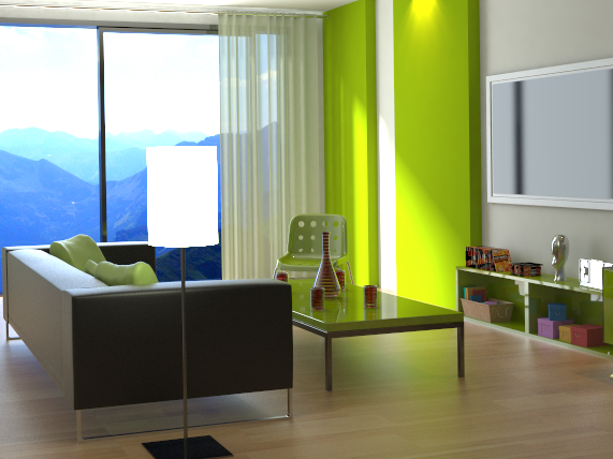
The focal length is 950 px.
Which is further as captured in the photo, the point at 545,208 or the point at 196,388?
the point at 545,208

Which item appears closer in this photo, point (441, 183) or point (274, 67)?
point (441, 183)

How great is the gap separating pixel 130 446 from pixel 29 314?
1493 millimetres

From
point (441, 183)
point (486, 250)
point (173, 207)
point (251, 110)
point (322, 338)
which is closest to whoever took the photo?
point (173, 207)

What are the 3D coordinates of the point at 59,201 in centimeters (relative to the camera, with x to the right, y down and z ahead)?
(-383, -44, 1454)

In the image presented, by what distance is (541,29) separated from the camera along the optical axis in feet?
21.6

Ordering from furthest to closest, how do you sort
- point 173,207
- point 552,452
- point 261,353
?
1. point 261,353
2. point 552,452
3. point 173,207

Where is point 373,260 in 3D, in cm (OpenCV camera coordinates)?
(60, 27, 880)

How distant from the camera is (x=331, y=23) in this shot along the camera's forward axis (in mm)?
9241

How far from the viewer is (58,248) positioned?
588 cm

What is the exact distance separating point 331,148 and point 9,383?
4.97 m

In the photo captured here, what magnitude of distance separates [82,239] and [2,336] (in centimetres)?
94

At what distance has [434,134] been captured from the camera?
768 centimetres

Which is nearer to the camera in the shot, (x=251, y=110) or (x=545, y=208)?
(x=545, y=208)

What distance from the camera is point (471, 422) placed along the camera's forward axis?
439cm

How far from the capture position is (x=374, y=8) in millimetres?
8645

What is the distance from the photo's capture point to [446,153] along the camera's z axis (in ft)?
24.7

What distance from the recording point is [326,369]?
493 centimetres

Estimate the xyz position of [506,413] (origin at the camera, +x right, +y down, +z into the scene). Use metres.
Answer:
(0.91, 0.84, 4.54)

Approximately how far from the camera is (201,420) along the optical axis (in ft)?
14.3

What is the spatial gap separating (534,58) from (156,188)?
3785mm

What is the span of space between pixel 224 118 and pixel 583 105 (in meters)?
3.71

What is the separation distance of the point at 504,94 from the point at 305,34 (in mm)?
2813
